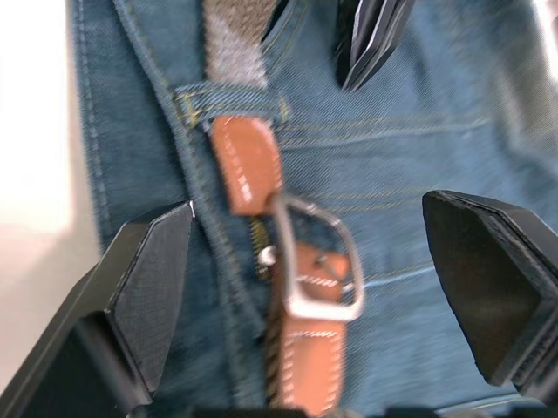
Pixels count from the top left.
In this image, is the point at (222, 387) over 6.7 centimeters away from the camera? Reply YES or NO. YES
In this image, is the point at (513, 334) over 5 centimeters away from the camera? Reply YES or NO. YES
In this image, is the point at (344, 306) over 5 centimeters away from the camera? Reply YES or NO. YES
